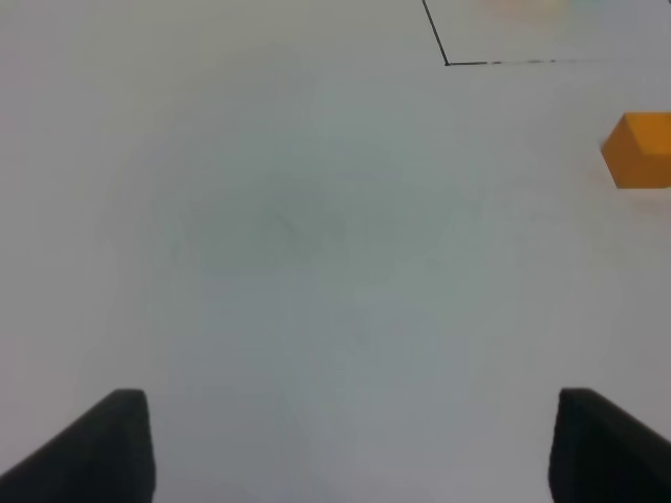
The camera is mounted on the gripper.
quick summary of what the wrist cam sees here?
A mostly bare, pale grey surface with a box-shaped object at the right edge, thin black lines near the top and two gripper tips in the bottom corners.

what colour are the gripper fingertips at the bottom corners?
dark grey, nearly black

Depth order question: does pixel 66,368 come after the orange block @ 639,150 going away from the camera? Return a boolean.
false

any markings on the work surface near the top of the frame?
thin black lines meeting at a corner

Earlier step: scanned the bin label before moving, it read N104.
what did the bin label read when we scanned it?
N104

